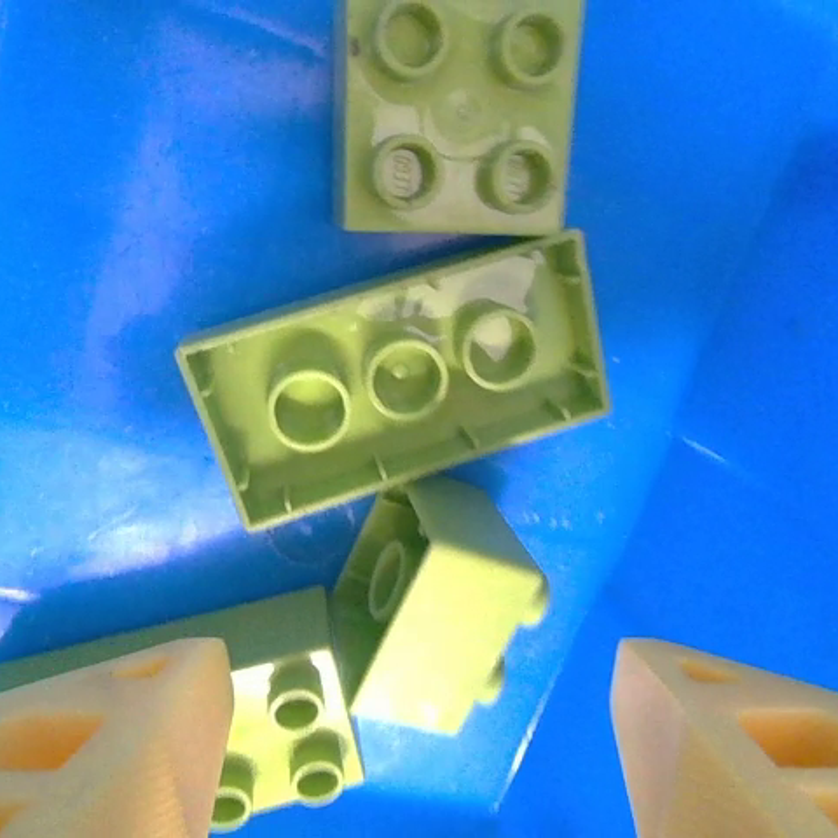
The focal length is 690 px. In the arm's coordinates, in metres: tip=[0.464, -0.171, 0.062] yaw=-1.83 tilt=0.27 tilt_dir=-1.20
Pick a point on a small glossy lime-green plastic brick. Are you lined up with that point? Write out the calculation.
Small glossy lime-green plastic brick: pixel (440, 583)
Spot straight below the gripper: (407, 637)
Gap right in the image ≈ 0.005 m
Gap up in the image ≈ 0.009 m
Image right, in the arm's axes = (cos(yaw), sin(yaw)) = (cos(-1.83), sin(-1.83)) = (-0.256, -0.967)
Image up, in the arm's axes = (-sin(yaw), cos(yaw)) = (0.967, -0.256)
Move = gap right * image right + gap up * image up = 0.005 * (-0.256, -0.967) + 0.009 * (0.967, -0.256) = (0.007, -0.007) m
Target = tip + move = (0.464, -0.171) + (0.007, -0.007) = (0.471, -0.178) m
Length of the move = sqrt(0.007^2 + (-0.007)^2) = 0.010 m
Lined up (within 0.02 m)? 0.010 < 0.02, so yes
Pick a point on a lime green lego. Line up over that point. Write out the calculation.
Lime green lego: pixel (343, 397)
Spot straight below the gripper: (407, 637)
Gap right in the image ≈ -0.007 m
Gap up in the image ≈ 0.033 m
Image right, in the arm's axes = (cos(yaw), sin(yaw)) = (cos(-1.83), sin(-1.83)) = (-0.256, -0.967)
Image up, in the arm's axes = (-sin(yaw), cos(yaw)) = (0.967, -0.256)
Move = gap right * image right + gap up * image up = -0.007 * (-0.256, -0.967) + 0.033 * (0.967, -0.256) = (0.034, -0.002) m
Target = tip + move = (0.464, -0.171) + (0.034, -0.002) = (0.498, -0.173) m
Length of the move = sqrt(0.034^2 + (-0.002)^2) = 0.034 m
Lined up before the move (within 0.02 m)? 0.034 >= 0.02, so no
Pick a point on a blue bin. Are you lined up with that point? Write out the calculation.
Blue bin: pixel (86, 182)
Spot straight below the gripper: (407, 637)
Gap right in the image ≈ -0.043 m
Gap up in the image ≈ 0.065 m
Image right, in the arm's axes = (cos(yaw), sin(yaw)) = (cos(-1.83), sin(-1.83)) = (-0.256, -0.967)
Image up, in the arm's axes = (-sin(yaw), cos(yaw)) = (0.967, -0.256)
Move = gap right * image right + gap up * image up = -0.043 * (-0.256, -0.967) + 0.065 * (0.967, -0.256) = (0.074, 0.025) m
Target = tip + move = (0.464, -0.171) + (0.074, 0.025) = (0.538, -0.146) m
Length of the move = sqrt(0.074^2 + 0.025^2) = 0.078 m
Lined up (within 0.02 m)? 0.078 >= 0.02, so no
